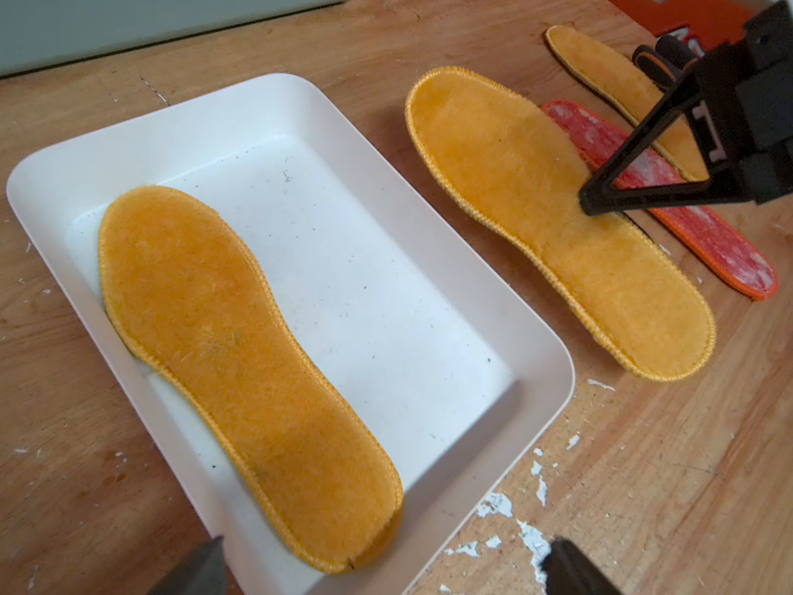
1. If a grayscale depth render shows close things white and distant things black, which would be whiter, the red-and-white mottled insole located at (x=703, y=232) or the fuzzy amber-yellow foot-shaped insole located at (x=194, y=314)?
the fuzzy amber-yellow foot-shaped insole
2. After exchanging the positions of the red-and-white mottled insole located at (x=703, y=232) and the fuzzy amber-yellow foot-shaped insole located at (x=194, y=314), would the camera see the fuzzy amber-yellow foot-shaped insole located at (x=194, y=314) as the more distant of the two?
yes
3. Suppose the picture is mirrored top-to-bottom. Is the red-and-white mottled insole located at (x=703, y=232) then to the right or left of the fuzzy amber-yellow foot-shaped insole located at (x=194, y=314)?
right
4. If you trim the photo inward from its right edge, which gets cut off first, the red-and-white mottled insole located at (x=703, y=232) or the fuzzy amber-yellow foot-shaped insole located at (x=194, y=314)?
the red-and-white mottled insole
